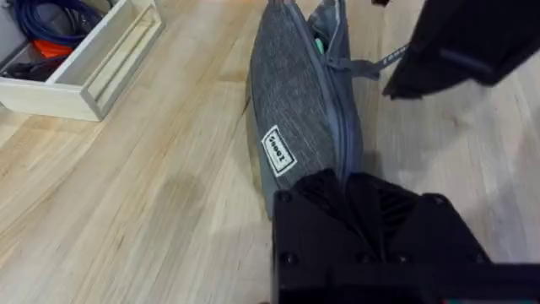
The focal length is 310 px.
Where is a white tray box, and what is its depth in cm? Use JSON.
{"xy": [85, 67], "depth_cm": 33.4}
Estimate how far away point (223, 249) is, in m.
0.238
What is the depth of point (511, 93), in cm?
32.2
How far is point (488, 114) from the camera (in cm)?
30.6
